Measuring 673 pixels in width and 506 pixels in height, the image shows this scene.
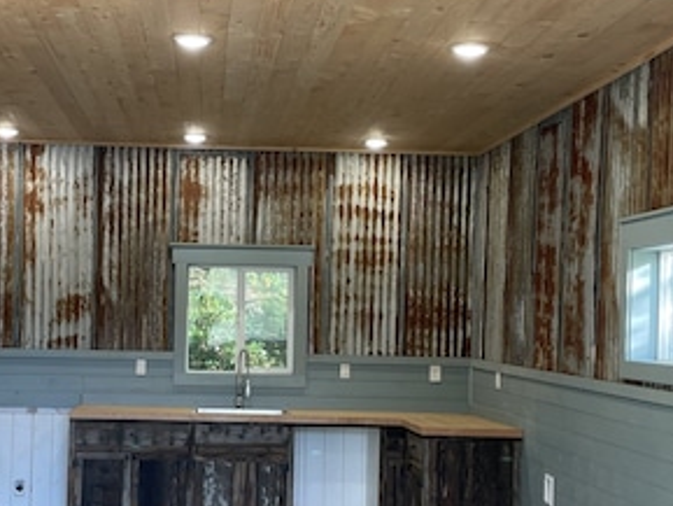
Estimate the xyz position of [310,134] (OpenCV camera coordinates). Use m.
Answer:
(-0.19, -0.82, 6.72)

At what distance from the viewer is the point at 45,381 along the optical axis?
23.0ft

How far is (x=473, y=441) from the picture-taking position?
20.6 feet

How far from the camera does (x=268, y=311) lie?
7.29m

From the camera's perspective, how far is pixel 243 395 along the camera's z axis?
714cm

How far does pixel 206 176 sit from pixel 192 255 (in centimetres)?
62

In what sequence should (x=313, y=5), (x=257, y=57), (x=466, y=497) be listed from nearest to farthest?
(x=313, y=5), (x=257, y=57), (x=466, y=497)

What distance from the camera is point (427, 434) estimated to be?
20.5 feet

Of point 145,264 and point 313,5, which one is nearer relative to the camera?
point 313,5

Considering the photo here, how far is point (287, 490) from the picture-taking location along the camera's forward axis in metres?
6.68

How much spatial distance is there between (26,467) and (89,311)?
1.27 m

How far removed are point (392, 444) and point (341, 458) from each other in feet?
1.57

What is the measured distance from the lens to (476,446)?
628 centimetres

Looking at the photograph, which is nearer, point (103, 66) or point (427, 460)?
point (103, 66)

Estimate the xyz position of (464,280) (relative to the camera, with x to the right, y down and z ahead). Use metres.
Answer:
(0.97, 0.22, 7.49)

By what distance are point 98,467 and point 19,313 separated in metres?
1.37

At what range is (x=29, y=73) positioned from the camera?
16.5 feet

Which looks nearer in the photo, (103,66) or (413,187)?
(103,66)

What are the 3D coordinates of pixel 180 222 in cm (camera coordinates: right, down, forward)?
(-120, -23, 722)

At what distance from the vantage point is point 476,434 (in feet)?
20.4

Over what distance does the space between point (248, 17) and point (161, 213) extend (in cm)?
332

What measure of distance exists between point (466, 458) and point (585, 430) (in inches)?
47.1

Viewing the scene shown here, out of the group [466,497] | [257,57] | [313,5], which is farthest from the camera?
[466,497]
